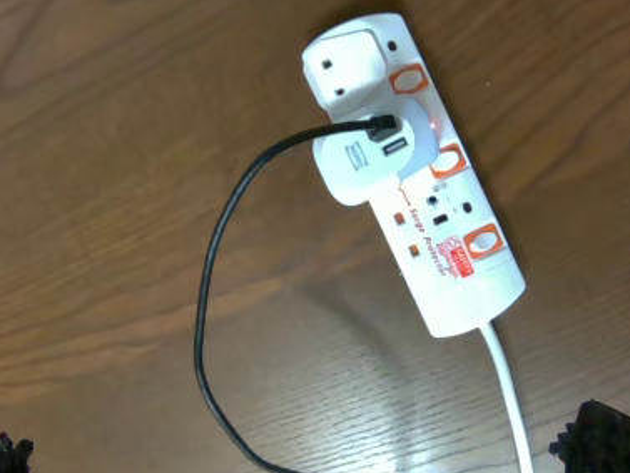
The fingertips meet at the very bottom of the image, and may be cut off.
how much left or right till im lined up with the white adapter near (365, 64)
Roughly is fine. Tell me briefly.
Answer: Should be 52 mm right.
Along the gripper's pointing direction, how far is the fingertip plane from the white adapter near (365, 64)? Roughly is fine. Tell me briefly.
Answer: Close to 278 mm.
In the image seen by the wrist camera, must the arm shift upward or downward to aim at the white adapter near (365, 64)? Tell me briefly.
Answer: Up, as the camera sees it.
